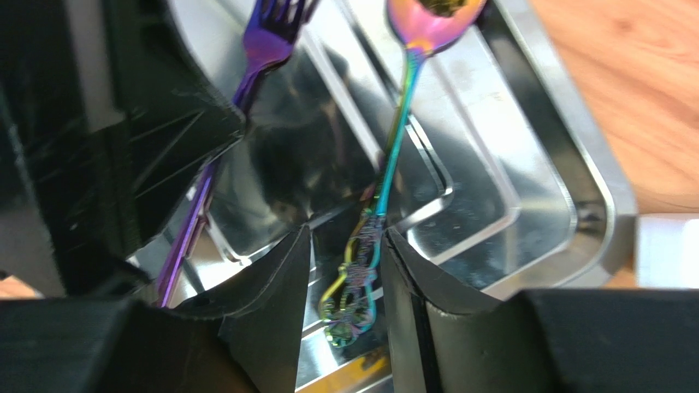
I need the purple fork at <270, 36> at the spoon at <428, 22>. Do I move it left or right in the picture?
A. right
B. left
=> A.
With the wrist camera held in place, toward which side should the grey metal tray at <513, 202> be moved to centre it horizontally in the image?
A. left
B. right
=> A.
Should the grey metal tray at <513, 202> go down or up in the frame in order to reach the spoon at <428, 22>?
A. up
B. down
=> A.
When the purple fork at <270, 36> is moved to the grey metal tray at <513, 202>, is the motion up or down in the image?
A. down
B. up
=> A.
